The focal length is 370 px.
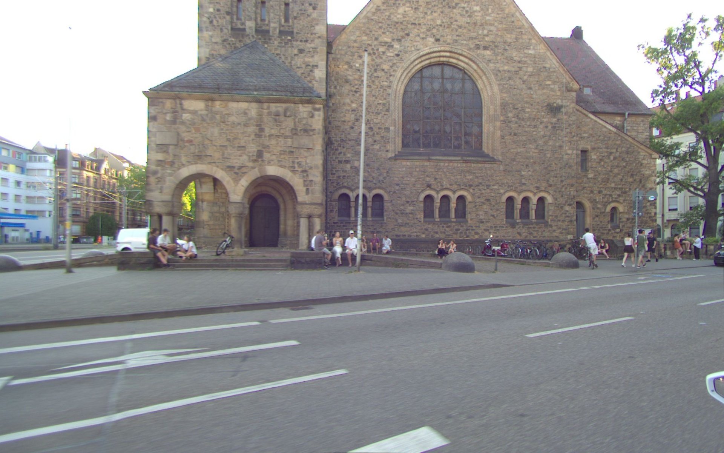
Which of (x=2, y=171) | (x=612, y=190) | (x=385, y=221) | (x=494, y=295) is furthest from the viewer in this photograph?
(x=2, y=171)

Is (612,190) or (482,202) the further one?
(612,190)

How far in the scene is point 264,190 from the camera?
2141cm

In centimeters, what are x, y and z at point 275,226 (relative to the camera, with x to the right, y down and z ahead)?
(-518, -14, 2150)

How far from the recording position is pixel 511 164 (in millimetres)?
23633

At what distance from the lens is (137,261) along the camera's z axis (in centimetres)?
1309

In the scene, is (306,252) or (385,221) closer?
(306,252)

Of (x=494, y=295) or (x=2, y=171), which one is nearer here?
(x=494, y=295)

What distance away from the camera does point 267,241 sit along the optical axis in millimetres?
21427

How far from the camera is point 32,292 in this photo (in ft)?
27.1

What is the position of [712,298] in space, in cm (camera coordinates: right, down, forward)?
(806, 155, 859)

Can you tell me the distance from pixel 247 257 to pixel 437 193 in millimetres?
13247

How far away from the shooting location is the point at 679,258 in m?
22.2

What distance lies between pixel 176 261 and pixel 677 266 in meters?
21.9

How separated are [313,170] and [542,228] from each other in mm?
16110

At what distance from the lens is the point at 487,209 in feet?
76.9

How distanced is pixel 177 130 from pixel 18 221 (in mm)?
88064

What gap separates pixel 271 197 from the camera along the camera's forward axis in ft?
70.8

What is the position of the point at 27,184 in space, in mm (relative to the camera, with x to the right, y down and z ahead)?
(-70902, -8958, 77981)

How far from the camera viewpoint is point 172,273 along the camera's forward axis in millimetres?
11686

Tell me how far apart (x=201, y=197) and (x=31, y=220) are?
8348cm

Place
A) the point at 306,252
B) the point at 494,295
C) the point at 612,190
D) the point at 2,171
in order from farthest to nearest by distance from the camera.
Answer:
the point at 2,171, the point at 612,190, the point at 306,252, the point at 494,295

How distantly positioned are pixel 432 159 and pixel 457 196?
9.34ft
